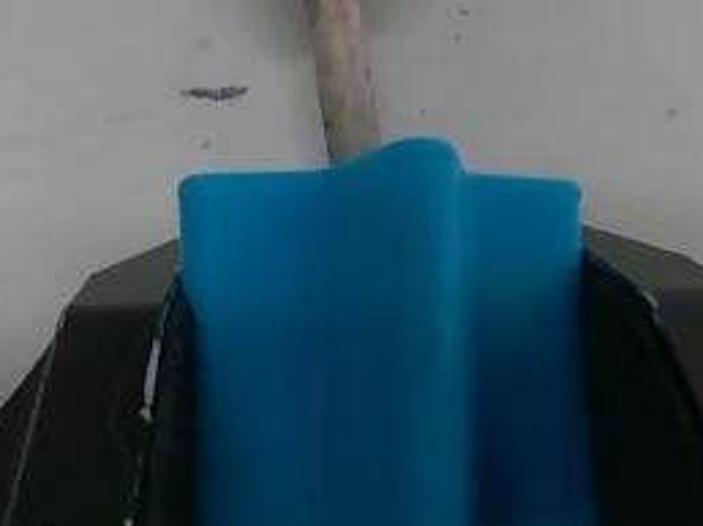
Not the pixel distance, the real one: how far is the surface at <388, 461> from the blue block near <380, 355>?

0.7cm

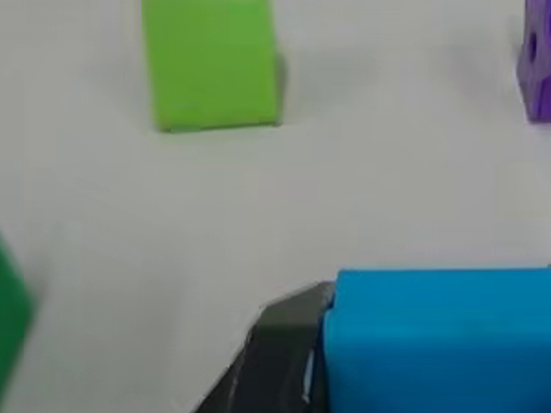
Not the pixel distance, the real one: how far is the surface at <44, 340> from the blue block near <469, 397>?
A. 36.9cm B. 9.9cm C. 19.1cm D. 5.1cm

B

